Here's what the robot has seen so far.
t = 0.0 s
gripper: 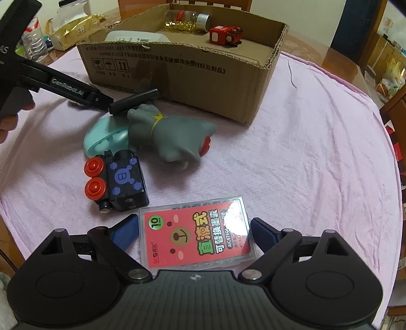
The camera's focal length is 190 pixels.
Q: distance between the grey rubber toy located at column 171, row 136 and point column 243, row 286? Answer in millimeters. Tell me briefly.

Roughly 116mm in a straight line.

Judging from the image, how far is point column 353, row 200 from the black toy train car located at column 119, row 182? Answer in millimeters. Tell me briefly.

About 231mm.

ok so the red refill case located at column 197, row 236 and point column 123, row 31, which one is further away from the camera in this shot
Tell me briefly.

Point column 123, row 31 is further away.

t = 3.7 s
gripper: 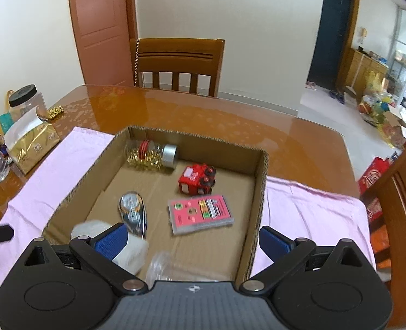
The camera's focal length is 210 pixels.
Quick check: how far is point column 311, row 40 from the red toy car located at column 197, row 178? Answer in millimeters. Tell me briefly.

Approximately 1850mm.

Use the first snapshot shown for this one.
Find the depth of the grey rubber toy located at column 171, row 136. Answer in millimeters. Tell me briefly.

Somewhere near 144mm.

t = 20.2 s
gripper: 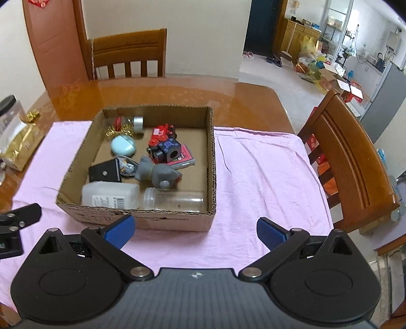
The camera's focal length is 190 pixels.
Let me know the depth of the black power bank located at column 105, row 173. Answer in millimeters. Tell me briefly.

It's 313mm away.

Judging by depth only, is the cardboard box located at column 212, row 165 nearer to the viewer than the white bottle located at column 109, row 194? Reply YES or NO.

NO.

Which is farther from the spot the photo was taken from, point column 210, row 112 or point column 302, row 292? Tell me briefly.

Point column 210, row 112 is more distant.

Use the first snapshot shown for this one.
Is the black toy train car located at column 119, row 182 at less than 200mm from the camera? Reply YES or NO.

YES.

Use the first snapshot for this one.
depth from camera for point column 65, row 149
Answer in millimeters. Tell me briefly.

The depth is 181mm.

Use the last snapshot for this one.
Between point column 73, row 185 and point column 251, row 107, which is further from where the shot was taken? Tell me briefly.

Point column 251, row 107 is further.

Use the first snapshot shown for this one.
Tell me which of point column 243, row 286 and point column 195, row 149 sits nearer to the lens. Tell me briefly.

That's point column 243, row 286.

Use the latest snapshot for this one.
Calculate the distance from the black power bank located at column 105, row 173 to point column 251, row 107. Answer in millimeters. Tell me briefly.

approx 423mm

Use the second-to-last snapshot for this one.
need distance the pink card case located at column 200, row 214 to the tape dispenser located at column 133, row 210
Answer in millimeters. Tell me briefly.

95mm or so.

